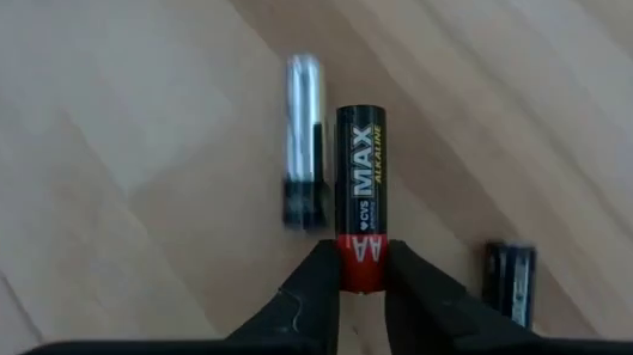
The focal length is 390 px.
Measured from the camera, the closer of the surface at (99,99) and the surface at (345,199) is the surface at (345,199).
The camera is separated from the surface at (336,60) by 12.8 centimeters.
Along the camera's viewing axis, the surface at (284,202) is 11.4 centimeters out.
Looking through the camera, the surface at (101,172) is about 12.8 centimeters away.
